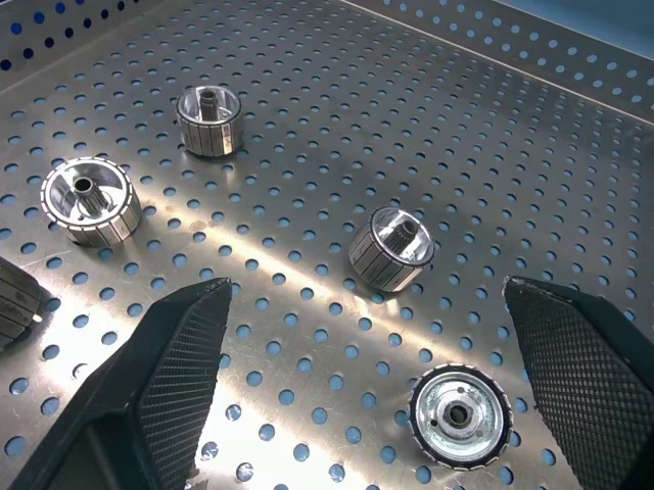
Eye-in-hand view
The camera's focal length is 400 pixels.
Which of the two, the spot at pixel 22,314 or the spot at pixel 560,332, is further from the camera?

the spot at pixel 22,314

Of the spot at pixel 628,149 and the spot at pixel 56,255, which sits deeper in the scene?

the spot at pixel 628,149

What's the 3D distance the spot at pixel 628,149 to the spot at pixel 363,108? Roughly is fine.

222 mm

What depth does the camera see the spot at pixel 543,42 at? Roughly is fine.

344 mm

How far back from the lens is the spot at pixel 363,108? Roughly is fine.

299 mm

